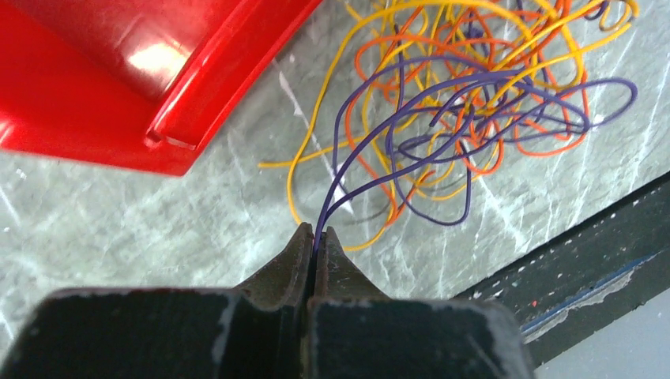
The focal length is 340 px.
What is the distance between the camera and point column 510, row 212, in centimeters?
23.2cm
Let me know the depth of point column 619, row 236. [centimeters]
26.8cm
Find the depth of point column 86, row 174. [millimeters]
159mm
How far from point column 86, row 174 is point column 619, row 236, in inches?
14.3in
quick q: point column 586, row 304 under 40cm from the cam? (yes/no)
yes
